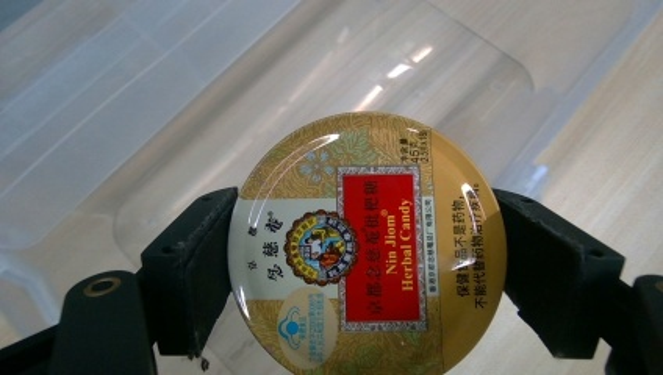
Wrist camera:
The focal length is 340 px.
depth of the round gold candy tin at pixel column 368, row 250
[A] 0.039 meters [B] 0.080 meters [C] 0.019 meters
[B]
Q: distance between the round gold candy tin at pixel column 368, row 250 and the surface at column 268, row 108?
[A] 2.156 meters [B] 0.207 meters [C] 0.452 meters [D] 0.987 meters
[B]
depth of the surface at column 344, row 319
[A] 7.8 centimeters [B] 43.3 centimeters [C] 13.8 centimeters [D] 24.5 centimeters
[A]
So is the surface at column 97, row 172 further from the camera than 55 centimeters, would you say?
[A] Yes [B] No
[B]
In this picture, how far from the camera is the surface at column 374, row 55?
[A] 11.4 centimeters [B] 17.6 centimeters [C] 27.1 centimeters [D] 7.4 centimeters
[C]
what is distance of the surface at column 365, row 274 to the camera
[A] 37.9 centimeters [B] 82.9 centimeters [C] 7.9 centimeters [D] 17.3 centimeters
[C]
